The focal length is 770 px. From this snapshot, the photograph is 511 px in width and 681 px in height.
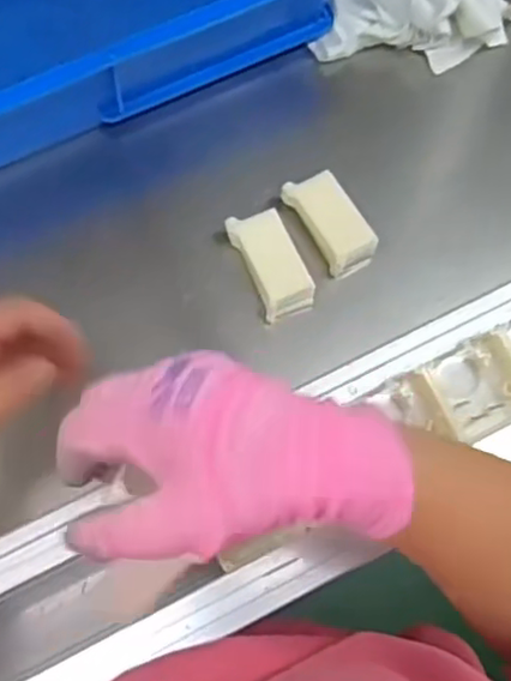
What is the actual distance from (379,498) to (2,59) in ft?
2.101

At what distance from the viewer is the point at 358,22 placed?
68.6cm

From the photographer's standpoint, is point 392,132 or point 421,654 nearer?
point 421,654

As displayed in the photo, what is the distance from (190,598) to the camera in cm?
41.0

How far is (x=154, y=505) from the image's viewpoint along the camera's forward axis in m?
0.303

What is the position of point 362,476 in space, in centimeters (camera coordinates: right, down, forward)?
(4.2, 5.4, 30.8)

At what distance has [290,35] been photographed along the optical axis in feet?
2.229

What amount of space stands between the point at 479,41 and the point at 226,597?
53.1cm

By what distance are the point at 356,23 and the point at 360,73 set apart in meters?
0.106

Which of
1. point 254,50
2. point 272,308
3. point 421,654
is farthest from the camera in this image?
point 254,50

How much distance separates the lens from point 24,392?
35.0cm

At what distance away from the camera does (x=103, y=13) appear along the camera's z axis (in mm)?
784

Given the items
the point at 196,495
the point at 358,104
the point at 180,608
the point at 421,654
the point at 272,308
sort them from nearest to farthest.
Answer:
the point at 196,495, the point at 421,654, the point at 180,608, the point at 272,308, the point at 358,104

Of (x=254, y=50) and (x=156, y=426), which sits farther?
(x=254, y=50)

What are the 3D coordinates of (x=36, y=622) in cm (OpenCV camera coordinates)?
(-15.2, 19.6, 51.8)

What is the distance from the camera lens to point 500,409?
448mm

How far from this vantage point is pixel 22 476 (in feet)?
2.162

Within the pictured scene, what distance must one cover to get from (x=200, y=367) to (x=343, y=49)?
451mm

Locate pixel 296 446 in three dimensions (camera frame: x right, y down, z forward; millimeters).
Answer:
(16, 43, 308)

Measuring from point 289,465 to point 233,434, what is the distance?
2.6cm

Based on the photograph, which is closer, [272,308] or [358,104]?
[272,308]

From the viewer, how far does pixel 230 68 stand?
0.679 metres

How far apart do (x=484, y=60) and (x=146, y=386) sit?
0.590 m
